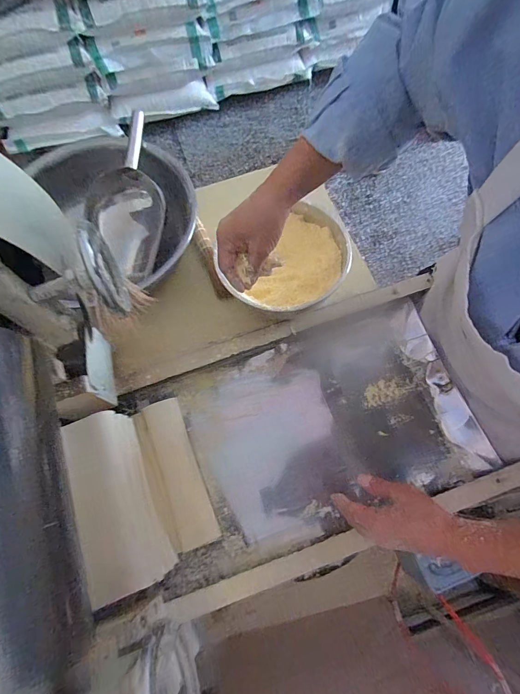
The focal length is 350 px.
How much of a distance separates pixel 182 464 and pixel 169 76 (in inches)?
65.52

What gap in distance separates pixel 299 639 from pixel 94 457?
2.698 ft

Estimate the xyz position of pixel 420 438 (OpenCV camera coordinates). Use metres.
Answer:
(0.306, 0.178, 0.647)

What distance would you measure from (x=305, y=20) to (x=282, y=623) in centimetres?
226.4

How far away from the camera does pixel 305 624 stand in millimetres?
954

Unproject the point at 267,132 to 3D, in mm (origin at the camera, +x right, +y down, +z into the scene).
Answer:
(37, -1023, 1742)

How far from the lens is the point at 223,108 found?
177.9 cm

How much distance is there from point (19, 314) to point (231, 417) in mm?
427

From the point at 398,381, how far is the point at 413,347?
0.263 ft

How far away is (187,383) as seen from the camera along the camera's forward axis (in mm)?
708

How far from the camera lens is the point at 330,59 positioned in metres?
1.71

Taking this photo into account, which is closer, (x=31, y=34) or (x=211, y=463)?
(x=211, y=463)

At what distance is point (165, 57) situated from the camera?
1.50 metres

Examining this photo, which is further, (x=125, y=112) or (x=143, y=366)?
(x=125, y=112)

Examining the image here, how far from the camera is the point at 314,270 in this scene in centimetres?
70.6

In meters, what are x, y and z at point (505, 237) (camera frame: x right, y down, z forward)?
(0.159, -0.069, 0.229)

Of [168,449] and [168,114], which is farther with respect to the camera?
[168,114]

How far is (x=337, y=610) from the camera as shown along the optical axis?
961 mm

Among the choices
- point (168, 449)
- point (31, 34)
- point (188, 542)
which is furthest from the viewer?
point (31, 34)

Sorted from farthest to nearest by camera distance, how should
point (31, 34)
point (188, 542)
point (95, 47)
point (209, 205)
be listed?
point (95, 47) > point (31, 34) > point (209, 205) > point (188, 542)

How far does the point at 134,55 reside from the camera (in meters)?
1.45

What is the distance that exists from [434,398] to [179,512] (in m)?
0.53

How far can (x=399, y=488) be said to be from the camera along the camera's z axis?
0.40m
